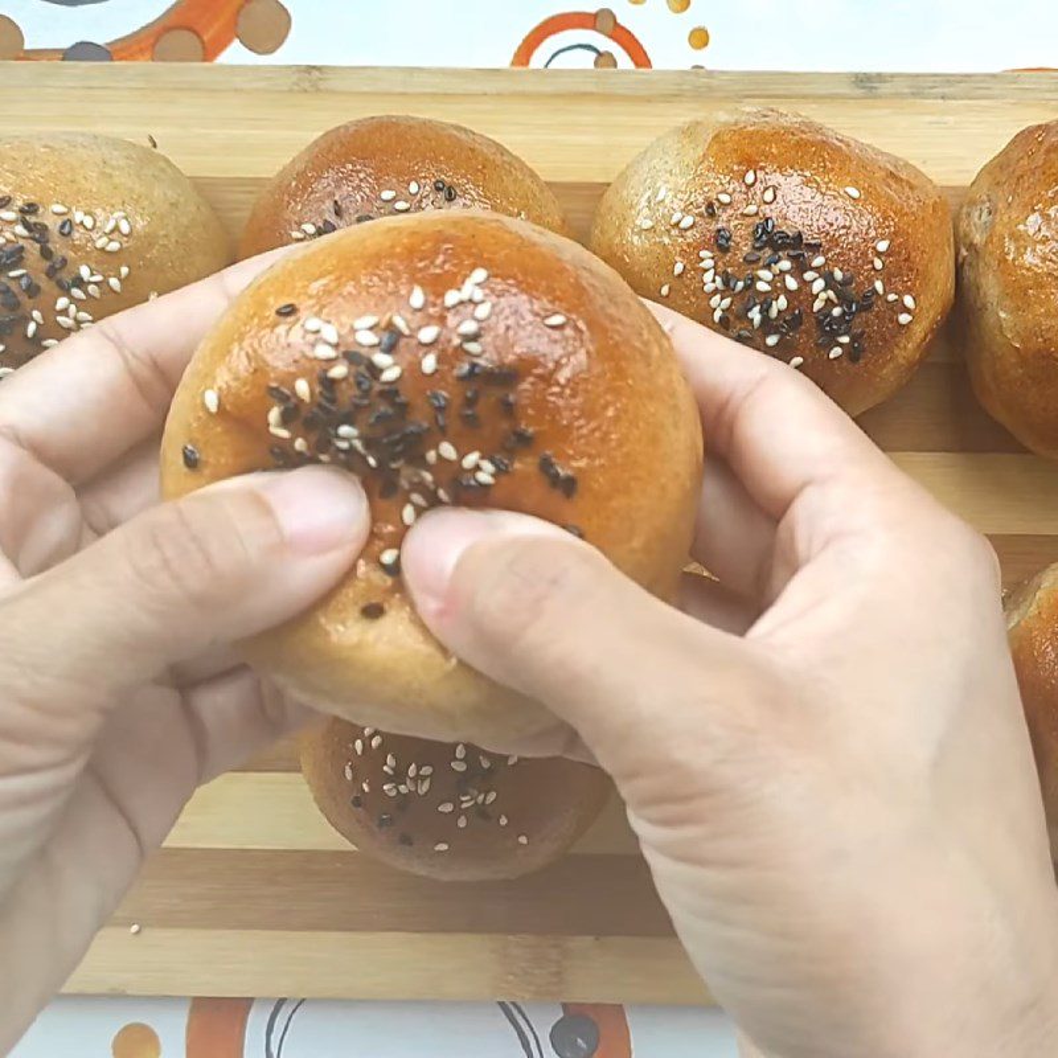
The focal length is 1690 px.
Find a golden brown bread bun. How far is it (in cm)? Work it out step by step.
Position in the image: (443, 426)
Edge pixels: (249, 656), (606, 267)
Apparent span = sqrt((606 - 249)**2 + (656 - 267)**2) = 528 px
True span ~ 8.6 cm
Depth = focal length * true span / apparent span = 1690 * 8.6 / 528 = 27.5 cm
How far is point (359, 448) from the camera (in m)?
0.277
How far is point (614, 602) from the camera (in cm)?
25.4
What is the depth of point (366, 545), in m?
0.280
